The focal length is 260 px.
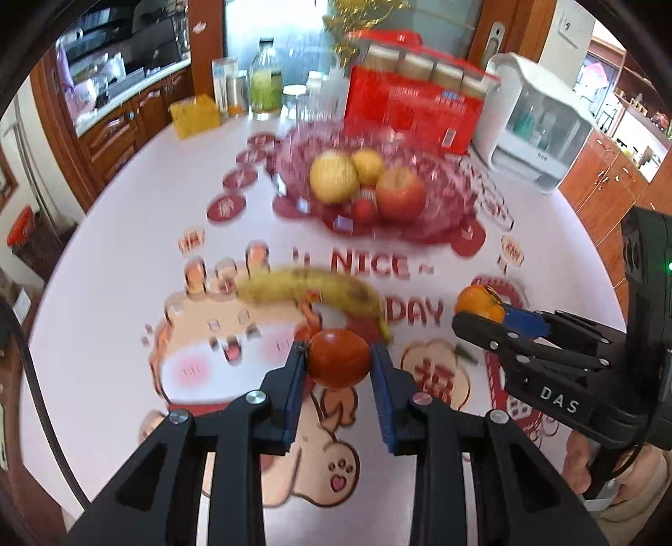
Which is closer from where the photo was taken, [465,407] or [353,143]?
[465,407]

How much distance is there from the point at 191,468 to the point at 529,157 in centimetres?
65.8

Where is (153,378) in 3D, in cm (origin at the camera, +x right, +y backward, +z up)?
(-17.4, -19.1, -9.0)

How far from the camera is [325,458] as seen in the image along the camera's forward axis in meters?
0.179

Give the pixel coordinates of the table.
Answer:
[105,269]

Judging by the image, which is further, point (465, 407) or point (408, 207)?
point (408, 207)

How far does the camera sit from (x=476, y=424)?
63 mm

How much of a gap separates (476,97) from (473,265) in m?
0.351

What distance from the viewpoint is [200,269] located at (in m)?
0.259

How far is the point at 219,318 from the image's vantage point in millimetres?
233

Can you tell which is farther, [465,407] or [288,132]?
[288,132]

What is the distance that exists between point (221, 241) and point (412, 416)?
0.916ft

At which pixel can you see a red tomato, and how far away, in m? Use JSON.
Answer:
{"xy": [338, 358], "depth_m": 0.102}

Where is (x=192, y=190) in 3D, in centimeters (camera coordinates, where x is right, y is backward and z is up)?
(-21.2, -32.5, 14.0)

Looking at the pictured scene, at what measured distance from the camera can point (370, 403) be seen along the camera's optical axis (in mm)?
208

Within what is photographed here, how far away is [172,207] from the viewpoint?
0.305m

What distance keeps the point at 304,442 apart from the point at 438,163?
0.390 meters

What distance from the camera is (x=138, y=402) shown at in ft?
0.574

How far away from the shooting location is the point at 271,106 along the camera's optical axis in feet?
1.473
